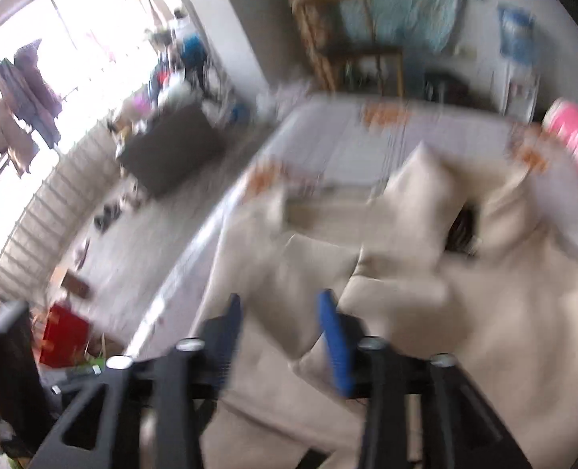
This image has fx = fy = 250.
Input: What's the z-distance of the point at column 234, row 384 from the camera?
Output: Close to 178 millimetres.
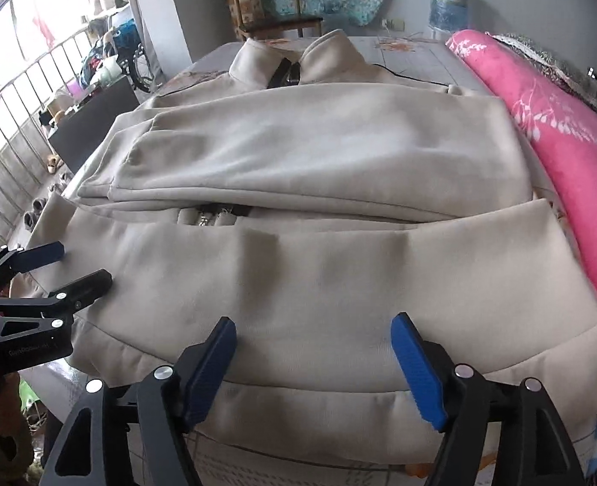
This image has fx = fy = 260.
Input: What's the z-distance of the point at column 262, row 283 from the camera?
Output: Close to 137 millimetres.
